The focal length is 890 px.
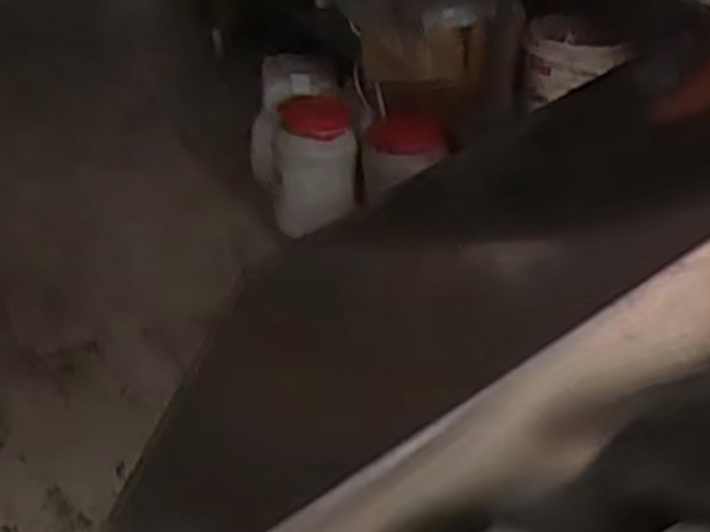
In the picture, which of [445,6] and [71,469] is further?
[445,6]

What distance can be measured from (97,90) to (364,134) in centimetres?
64.8

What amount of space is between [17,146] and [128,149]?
0.772 ft

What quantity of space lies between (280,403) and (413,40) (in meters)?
0.689

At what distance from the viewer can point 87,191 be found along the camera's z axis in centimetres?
186.5

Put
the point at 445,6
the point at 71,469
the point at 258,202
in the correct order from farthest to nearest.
the point at 258,202 → the point at 445,6 → the point at 71,469

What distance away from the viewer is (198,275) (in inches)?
59.65

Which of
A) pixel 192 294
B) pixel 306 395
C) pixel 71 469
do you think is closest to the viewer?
pixel 306 395

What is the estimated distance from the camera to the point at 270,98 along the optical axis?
1828 millimetres

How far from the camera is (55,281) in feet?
4.911

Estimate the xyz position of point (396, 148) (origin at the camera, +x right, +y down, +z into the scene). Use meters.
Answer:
(0.071, -0.204, 1.545)

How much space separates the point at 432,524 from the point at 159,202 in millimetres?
1610

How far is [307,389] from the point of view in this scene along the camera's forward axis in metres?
1.010

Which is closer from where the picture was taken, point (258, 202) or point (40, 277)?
point (40, 277)

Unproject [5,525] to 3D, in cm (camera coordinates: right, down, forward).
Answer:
(-42.1, 31.3, 109.5)

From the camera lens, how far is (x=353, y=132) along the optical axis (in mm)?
1533

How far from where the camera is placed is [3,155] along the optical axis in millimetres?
1885

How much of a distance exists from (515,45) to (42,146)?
1004 millimetres

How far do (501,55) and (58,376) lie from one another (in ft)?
2.889

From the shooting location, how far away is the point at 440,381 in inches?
39.24

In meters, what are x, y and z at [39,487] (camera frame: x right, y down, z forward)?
(-0.408, 0.287, 1.173)

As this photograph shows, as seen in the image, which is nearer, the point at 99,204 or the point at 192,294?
the point at 192,294

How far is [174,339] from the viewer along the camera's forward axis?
1390mm
